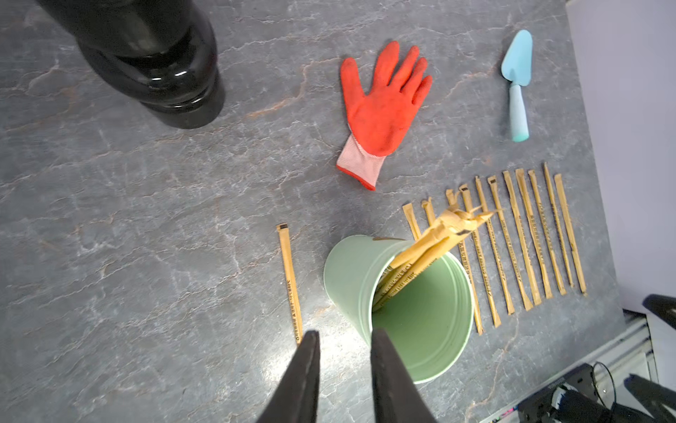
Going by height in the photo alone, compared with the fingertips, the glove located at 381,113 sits higher.
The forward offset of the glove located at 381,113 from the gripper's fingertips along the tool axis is 32.0 centimeters.
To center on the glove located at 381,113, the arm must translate right.
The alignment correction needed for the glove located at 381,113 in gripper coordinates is 6.2 centimeters right and 4.5 centimeters up.
